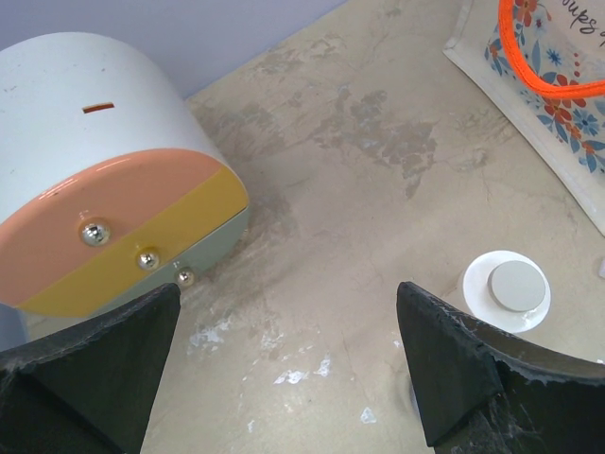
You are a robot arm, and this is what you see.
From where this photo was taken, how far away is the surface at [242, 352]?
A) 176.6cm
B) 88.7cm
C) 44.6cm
C
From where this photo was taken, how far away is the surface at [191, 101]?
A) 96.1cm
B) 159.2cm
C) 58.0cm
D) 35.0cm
C
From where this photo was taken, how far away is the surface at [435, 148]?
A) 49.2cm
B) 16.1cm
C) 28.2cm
A
